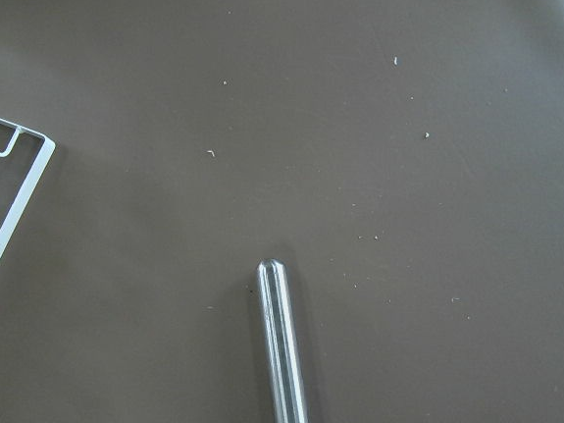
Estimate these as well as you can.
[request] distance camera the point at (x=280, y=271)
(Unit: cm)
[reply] 34.2 centimeters
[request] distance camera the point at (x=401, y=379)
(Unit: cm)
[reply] 33.4 centimeters
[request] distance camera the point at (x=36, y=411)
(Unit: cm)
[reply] 32.8 centimeters
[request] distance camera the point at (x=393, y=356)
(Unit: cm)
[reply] 33.8 centimeters
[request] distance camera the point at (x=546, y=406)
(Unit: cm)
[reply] 33.0 centimeters
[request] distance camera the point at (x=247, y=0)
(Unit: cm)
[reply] 40.5 centimeters
